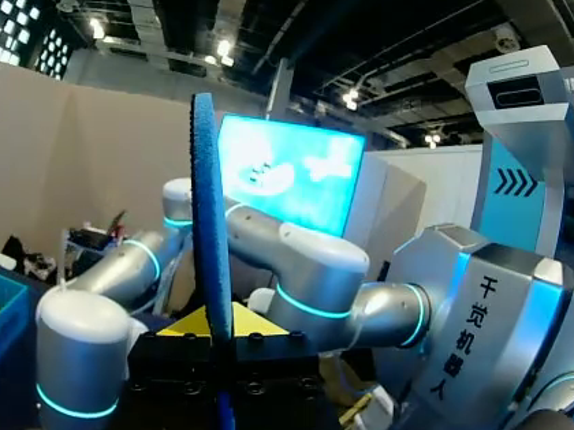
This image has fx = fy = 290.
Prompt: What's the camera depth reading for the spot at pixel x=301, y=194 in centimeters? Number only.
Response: 187

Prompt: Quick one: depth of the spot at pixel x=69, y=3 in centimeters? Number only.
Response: 429

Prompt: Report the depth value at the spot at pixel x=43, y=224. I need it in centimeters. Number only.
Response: 205

